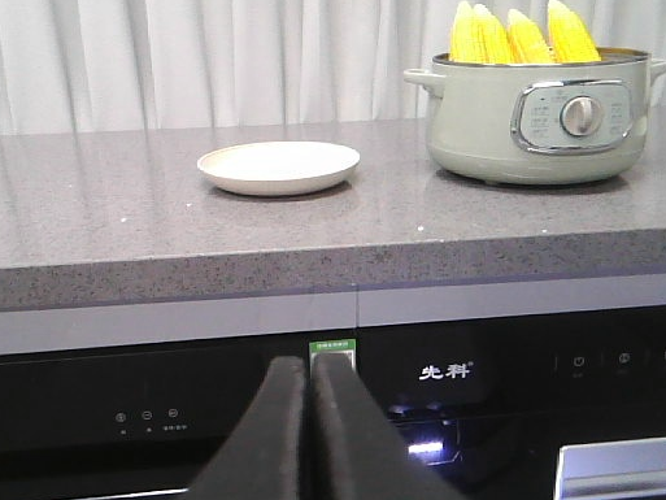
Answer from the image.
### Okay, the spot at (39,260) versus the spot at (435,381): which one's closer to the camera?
the spot at (39,260)

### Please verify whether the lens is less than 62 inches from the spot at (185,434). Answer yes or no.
yes

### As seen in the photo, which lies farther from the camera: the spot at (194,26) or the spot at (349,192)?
the spot at (194,26)

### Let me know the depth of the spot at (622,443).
28.0 inches

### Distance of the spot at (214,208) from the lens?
27.4 inches

